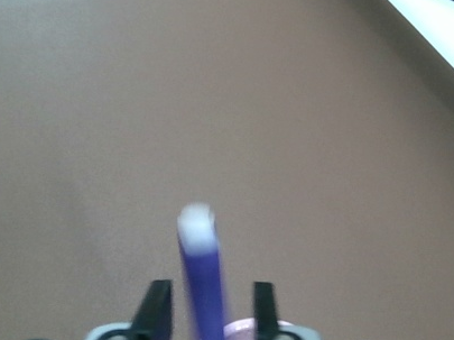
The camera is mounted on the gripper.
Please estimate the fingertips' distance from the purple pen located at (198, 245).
Around 2.4 centimetres, I'd say.
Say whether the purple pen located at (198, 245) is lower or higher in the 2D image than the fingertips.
In the 2D image, the purple pen located at (198, 245) appears higher than the fingertips.
